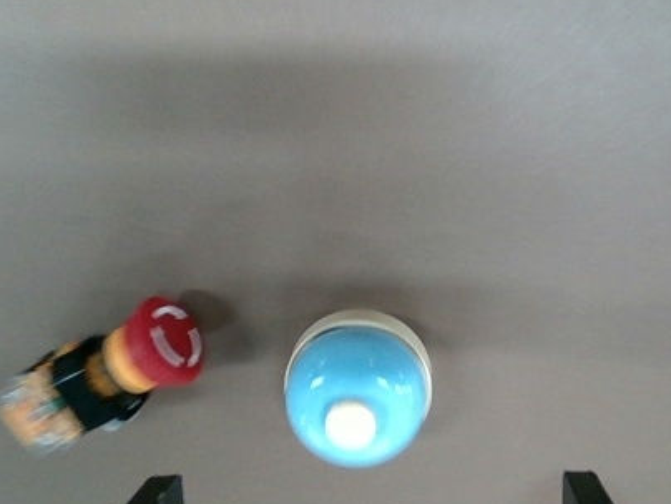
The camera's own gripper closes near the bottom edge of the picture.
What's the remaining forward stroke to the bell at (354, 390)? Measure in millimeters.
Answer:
90 millimeters.
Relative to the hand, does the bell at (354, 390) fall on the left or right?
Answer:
Left.
